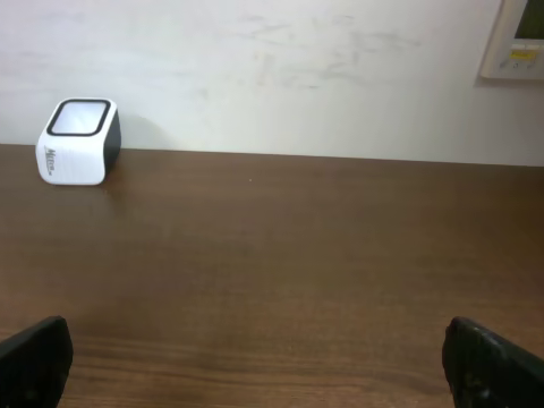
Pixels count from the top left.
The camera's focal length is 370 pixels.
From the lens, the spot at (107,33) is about 525 mm away.
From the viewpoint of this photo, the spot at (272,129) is 609 mm away.
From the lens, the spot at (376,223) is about 458 mm away.
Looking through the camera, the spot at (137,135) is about 607 mm away.
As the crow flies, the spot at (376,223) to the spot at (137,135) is 409 mm.
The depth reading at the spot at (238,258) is 382 mm.
